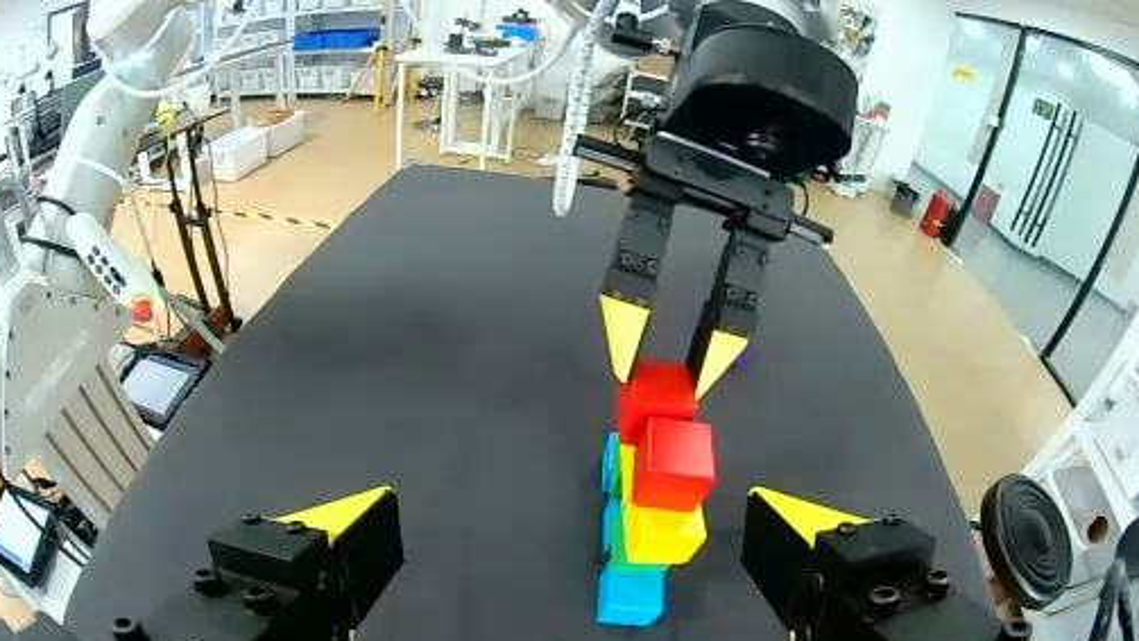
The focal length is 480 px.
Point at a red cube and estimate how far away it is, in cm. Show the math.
Pixel: (673, 456)
Edge pixels: (670, 508), (681, 420)
Apparent size = sqrt((681 - 670)**2 + (508 - 420)**2) = 89 px
Real size ~ 3.9 cm
Depth = focal length * real size / apparent size = 480 * 3.9 / 89 = 21.0 cm
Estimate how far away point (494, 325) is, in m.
0.42
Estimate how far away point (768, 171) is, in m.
0.20
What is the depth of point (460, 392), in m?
0.35
